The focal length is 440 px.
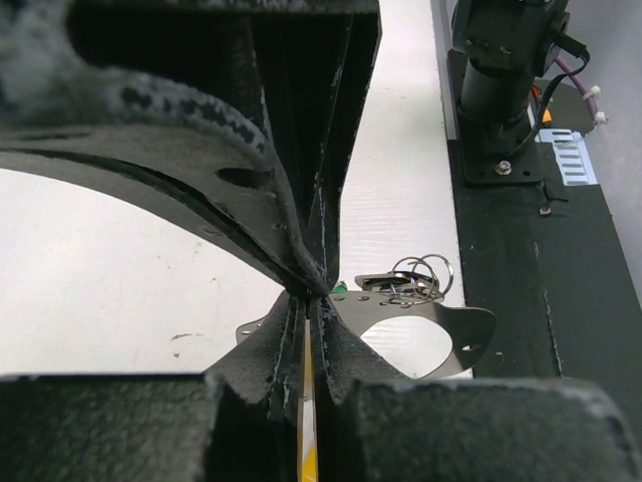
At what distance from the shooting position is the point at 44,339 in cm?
37.0

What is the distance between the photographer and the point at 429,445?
0.03 meters

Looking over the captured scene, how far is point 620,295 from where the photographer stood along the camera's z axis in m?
0.33

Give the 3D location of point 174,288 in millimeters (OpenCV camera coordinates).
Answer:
(-130, 42, 382)

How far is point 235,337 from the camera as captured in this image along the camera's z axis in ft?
1.16

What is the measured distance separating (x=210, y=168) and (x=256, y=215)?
20mm

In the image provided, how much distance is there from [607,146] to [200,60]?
0.47m

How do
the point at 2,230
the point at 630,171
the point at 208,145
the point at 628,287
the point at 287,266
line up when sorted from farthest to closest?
the point at 2,230
the point at 630,171
the point at 628,287
the point at 287,266
the point at 208,145

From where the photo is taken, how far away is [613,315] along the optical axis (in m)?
0.33

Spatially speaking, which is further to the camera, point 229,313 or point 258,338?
point 229,313

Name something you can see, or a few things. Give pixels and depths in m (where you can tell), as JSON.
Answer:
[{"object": "black base plate", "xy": [575, 302], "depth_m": 0.335}, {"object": "keyring", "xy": [424, 280]}]

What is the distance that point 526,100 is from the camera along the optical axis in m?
0.41

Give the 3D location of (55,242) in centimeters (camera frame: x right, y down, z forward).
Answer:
(-26.4, 0.1, 42.4)

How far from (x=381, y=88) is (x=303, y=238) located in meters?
0.42

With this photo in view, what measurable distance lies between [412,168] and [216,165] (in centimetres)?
38.0

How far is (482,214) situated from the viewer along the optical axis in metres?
0.39

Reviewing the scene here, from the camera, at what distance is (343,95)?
0.347 feet

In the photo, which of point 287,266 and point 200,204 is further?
point 287,266
